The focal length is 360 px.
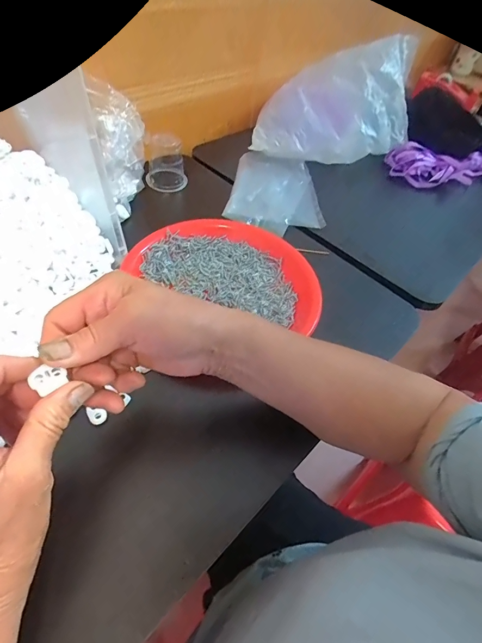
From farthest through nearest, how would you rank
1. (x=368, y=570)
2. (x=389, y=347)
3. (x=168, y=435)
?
(x=389, y=347)
(x=168, y=435)
(x=368, y=570)

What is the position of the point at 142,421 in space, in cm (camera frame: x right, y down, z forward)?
(-9.9, 10.1, 36.1)

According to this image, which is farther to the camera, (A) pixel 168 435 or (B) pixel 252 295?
(B) pixel 252 295

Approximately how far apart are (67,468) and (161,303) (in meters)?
0.203

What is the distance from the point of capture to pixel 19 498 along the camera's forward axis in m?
0.184

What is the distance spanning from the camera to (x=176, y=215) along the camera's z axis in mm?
591

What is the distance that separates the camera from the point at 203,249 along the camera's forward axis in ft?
1.548

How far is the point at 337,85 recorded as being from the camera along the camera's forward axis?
59.6 centimetres

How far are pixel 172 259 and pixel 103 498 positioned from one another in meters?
0.274

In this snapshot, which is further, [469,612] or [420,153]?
[420,153]

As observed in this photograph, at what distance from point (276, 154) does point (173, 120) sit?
0.190m

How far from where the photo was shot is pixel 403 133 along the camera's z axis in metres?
0.685

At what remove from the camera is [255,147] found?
606 mm

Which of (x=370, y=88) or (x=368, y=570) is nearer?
(x=368, y=570)

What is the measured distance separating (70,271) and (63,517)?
24.7 centimetres

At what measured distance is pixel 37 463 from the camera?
19.6cm

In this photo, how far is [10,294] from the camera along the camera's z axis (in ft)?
1.206

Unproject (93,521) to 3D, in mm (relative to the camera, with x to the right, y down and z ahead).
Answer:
(-130, 177, 319)

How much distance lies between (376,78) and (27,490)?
0.742 m

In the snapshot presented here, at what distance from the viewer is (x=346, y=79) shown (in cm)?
59.5

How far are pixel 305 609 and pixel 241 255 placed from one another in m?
0.368

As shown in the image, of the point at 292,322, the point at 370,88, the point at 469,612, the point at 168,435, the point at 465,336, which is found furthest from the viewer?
the point at 465,336

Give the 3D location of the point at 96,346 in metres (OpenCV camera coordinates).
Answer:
(-0.092, 0.016, 0.229)
